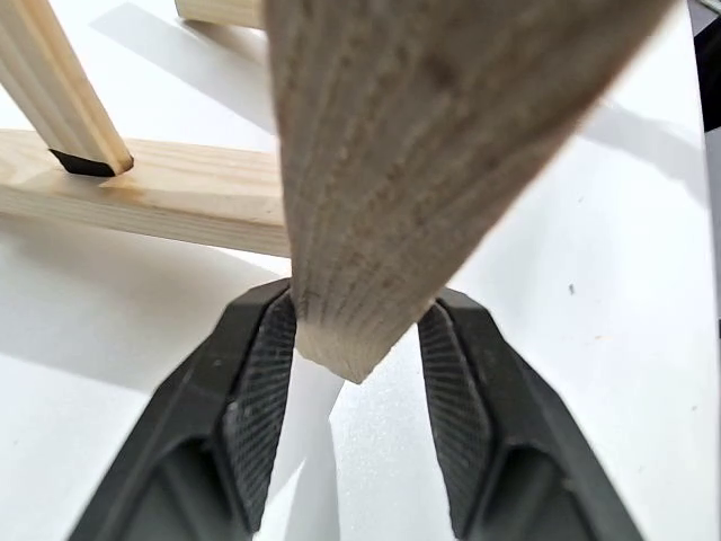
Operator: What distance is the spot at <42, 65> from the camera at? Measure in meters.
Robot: 0.089 meters
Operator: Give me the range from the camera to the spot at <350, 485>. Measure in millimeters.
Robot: 145 millimeters
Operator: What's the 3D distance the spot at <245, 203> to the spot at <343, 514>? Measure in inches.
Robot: 5.0 inches
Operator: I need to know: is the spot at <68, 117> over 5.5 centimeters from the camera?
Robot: yes
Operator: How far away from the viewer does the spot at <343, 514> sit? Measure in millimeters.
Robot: 140 millimeters
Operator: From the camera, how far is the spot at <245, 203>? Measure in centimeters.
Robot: 11.0 centimeters
